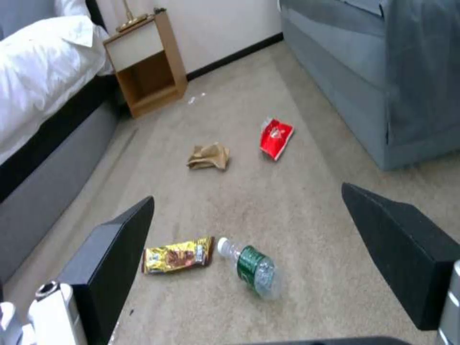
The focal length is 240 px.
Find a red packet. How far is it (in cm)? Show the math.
Position in the image: (275, 139)
Endpoints: (261, 131), (286, 145)
Size in the image = √((286 − 261)² + (145 − 131)²) = 29 px
True size ≈ 9.5 cm
Depth = focal length × true size / size in the image = 240 × 9.5 / 29 = 78.6 cm
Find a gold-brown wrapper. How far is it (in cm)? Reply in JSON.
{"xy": [178, 256], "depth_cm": 63.3}
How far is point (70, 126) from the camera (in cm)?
126.2
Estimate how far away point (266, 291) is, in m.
0.466
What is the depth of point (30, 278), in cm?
82.7
